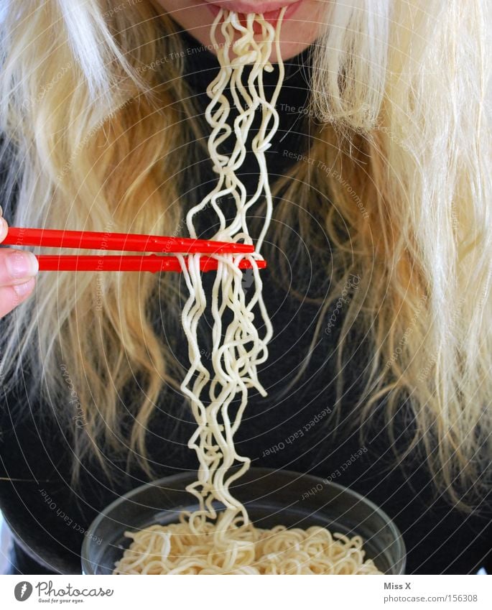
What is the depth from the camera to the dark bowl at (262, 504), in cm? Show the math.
Edge pixels: (84, 539), (403, 539)
Actual size across the view ≈ 28.0 cm
Size in the image = 403 - 84 = 319 px
Focal length ≈ 610 px
Depth = focal length × actual size / size in the image = 610 × 28.0 / 319 = 53.5 cm
